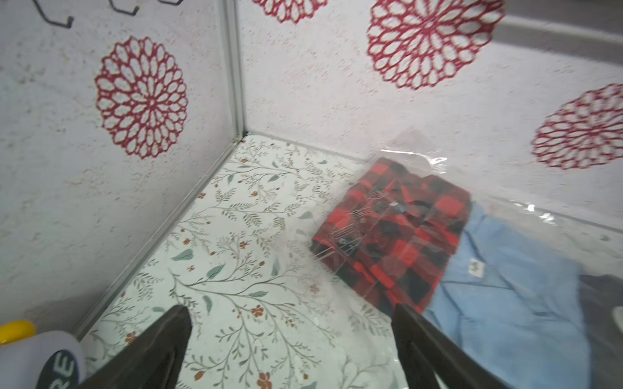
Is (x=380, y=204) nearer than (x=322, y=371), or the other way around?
(x=322, y=371)

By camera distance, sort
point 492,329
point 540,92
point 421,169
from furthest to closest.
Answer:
point 421,169 → point 540,92 → point 492,329

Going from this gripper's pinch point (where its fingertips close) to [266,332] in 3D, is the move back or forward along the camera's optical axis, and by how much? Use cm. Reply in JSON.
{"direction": "forward", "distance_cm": 19.9}

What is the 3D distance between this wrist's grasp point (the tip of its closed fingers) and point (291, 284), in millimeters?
256

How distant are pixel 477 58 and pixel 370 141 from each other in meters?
0.230

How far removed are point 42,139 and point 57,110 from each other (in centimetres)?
3.5

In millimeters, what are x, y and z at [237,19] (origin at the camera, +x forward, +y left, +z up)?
(448, 121, 333)

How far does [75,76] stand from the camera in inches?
10.12

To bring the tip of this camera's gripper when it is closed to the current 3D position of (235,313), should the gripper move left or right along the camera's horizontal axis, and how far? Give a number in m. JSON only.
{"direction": "left", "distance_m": 0.085}

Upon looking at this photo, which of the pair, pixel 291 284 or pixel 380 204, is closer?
pixel 291 284

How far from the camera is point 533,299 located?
349 millimetres

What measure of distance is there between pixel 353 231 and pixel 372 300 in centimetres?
10.5

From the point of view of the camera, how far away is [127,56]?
30.8 cm

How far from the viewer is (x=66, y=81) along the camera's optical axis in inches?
9.84

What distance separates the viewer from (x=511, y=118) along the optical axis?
1.391ft

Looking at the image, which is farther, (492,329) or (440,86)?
(440,86)

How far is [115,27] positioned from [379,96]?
0.452m

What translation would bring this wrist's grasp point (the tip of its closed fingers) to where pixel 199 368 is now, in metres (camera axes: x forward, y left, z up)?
(0.170, 0.118, -0.150)

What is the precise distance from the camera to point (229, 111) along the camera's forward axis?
57.0 cm

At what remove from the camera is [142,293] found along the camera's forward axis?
1.033ft

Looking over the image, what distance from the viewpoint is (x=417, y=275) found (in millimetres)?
334

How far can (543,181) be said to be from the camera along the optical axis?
1.585ft

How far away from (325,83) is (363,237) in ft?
1.052

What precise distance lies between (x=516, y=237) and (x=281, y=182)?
481mm

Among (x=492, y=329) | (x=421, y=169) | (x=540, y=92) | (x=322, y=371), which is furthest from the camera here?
(x=421, y=169)

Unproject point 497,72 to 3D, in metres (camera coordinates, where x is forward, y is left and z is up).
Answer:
(0.386, -0.358, 0.200)

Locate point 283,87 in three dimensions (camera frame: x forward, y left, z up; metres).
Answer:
(0.512, 0.031, 0.231)
